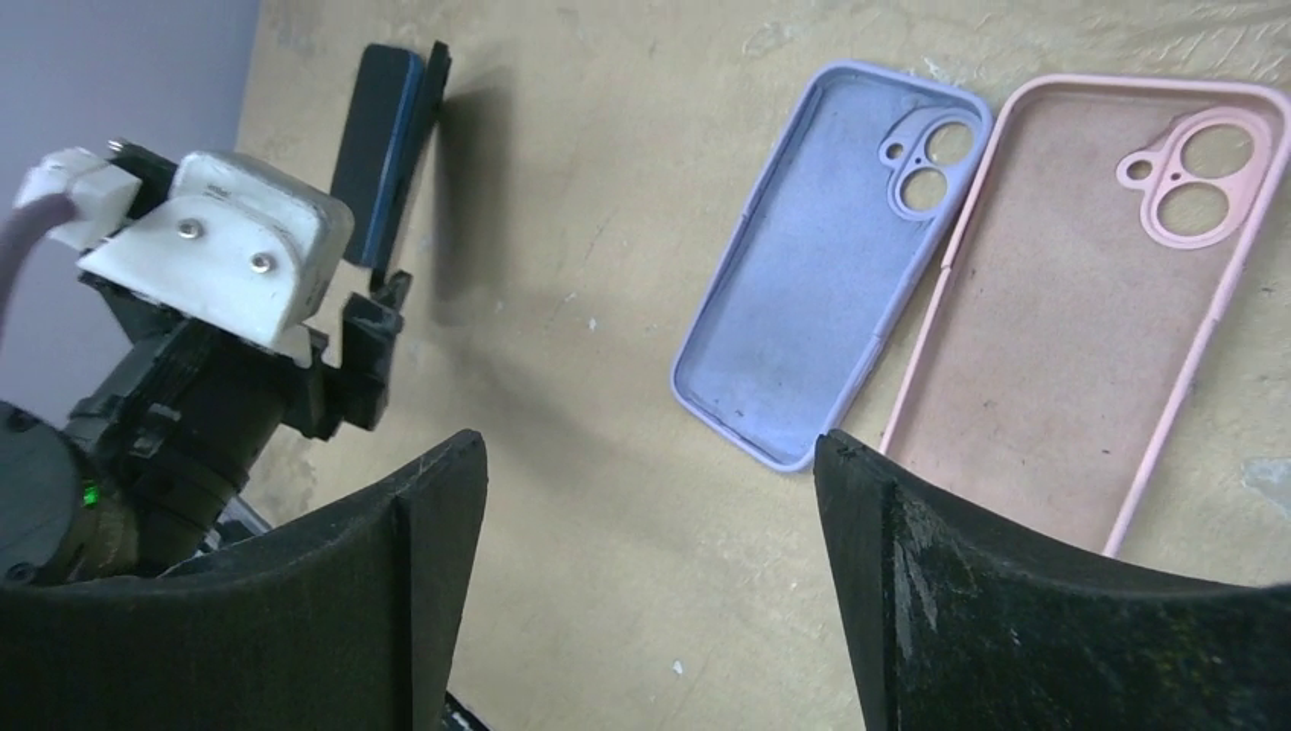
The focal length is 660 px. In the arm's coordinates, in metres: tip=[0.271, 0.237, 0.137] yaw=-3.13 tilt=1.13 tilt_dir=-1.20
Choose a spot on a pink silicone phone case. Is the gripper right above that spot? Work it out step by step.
Pink silicone phone case: at (1066, 320)
Spot straight below the gripper: (856, 446)
Offset right in the image ≈ 0.071 m
Offset up in the image ≈ 0.039 m
Image right, in the arm's axes = (cos(yaw), sin(yaw)) = (cos(-3.13), sin(-3.13)) = (-1.000, -0.012)
Image up, in the arm's axes = (-sin(yaw), cos(yaw)) = (0.012, -1.000)
Move = offset right × image right + offset up × image up = 0.071 × (-1.000, -0.012) + 0.039 × (0.012, -1.000) = (-0.071, -0.040) m
Goal = tip + move = (0.271, 0.237) + (-0.071, -0.040) = (0.200, 0.197) m
Distance to move = √((-0.071)² + (-0.040)²) = 0.081 m
Lined up (within 0.02 m)? 0.081 ≥ 0.02, so no
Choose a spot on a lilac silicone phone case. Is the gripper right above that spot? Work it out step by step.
Lilac silicone phone case: at (830, 259)
Spot straight below the gripper: (856, 446)
Offset right in the image ≈ -0.006 m
Offset up in the image ≈ 0.072 m
Image right, in the arm's axes = (cos(yaw), sin(yaw)) = (cos(-3.13), sin(-3.13)) = (-1.000, -0.012)
Image up, in the arm's axes = (-sin(yaw), cos(yaw)) = (0.012, -1.000)
Move = offset right × image right + offset up × image up = -0.006 × (-1.000, -0.012) + 0.072 × (0.012, -1.000) = (0.007, -0.072) m
Goal = tip + move = (0.271, 0.237) + (0.007, -0.072) = (0.278, 0.165) m
Distance to move = √(0.007² + (-0.072)²) = 0.072 m
Lined up (within 0.02 m)? 0.072 ≥ 0.02, so no
